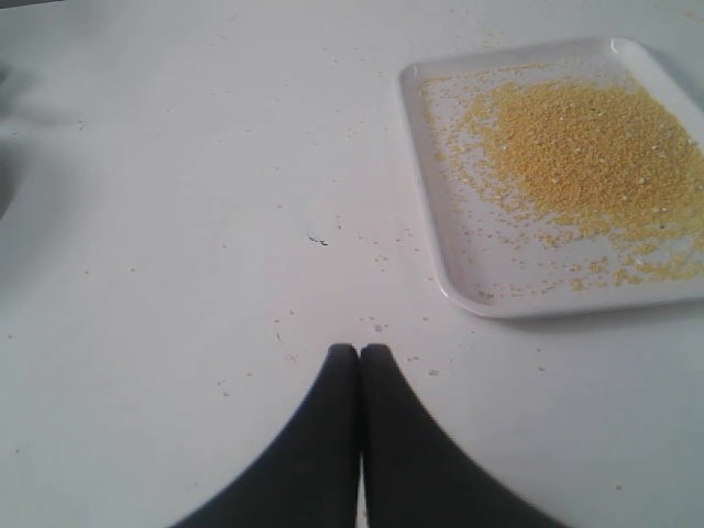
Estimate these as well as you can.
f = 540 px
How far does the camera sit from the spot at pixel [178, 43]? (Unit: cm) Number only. 54.8
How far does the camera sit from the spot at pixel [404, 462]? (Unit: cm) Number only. 7.3
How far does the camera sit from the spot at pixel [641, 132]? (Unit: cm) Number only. 35.8
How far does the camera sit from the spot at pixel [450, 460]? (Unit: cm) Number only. 7.4
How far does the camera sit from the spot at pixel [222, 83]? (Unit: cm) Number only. 48.1
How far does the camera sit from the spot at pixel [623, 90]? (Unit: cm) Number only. 39.3
